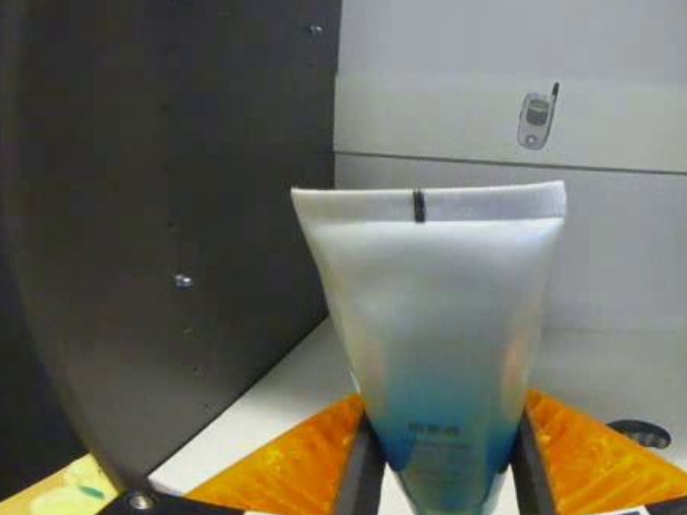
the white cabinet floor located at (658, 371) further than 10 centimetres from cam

yes

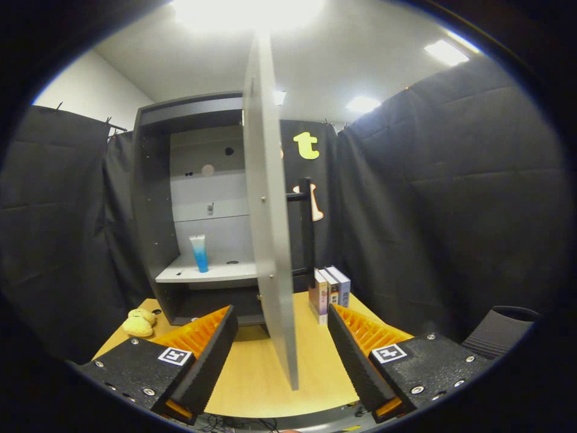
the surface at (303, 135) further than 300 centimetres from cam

no

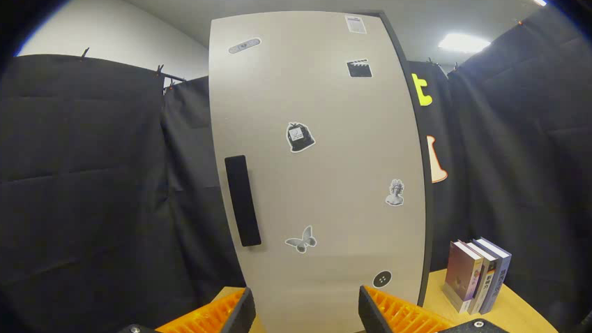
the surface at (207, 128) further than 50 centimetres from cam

yes

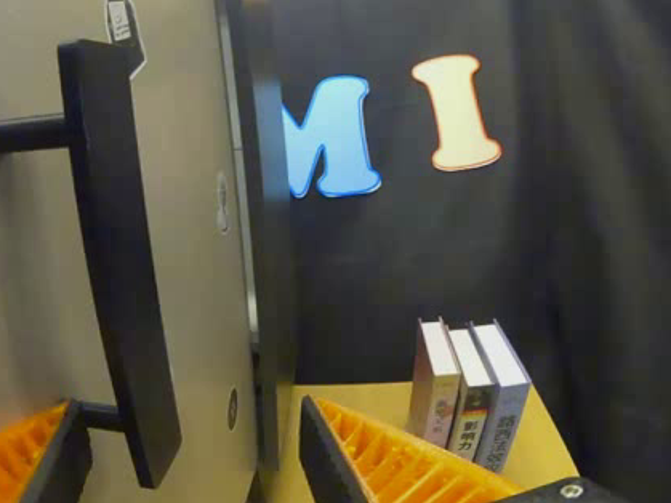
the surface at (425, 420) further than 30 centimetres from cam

yes

